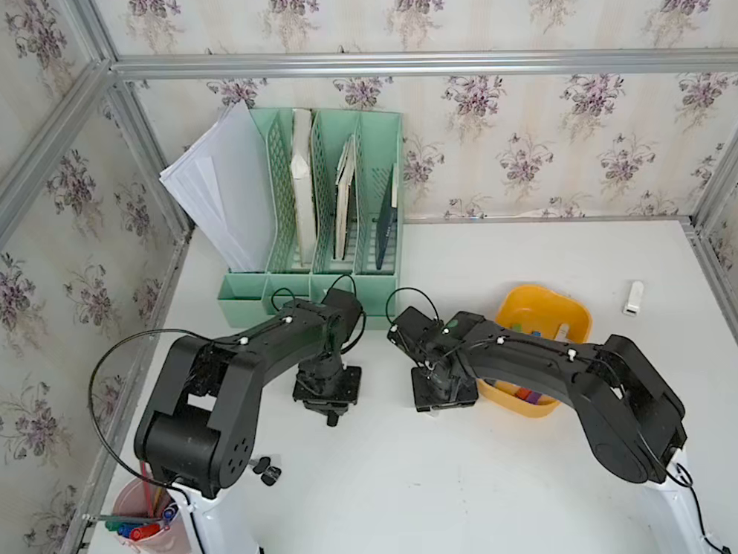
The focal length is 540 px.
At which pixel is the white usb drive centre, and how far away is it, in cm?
(417, 424), 92.4 cm
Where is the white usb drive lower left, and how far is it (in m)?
(330, 477), 1.026 m
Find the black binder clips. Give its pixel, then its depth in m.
(270, 477), 0.858 m
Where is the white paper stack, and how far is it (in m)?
(226, 182), 0.965 m
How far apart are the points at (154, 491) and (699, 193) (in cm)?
121.1
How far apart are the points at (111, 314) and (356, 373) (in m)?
0.490
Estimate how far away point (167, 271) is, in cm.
120.3
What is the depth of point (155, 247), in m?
1.161
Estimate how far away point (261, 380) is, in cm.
52.7
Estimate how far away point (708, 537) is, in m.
0.616
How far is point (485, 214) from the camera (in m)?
1.279
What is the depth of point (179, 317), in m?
1.077
